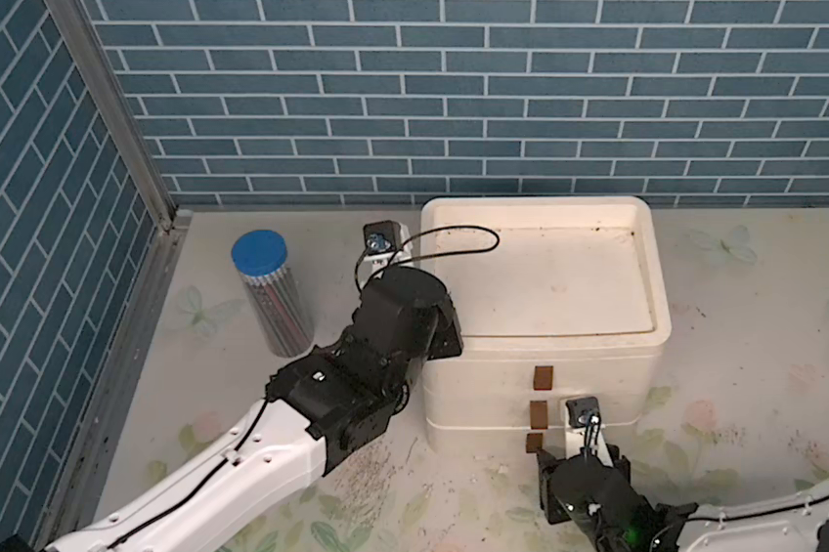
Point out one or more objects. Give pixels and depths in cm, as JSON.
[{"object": "blue-lid clear straw canister", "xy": [261, 254], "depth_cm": 90.3}]
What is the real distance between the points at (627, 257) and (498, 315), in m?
0.179
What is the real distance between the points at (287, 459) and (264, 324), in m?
0.518
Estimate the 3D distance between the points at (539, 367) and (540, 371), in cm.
0.5
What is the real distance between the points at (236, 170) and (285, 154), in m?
0.093
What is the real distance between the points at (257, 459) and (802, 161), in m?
1.036
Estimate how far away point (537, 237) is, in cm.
87.3
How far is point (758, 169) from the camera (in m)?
1.222
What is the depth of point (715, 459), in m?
0.957
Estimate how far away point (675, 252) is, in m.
1.188
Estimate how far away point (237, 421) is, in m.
0.526
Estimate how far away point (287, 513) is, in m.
0.900
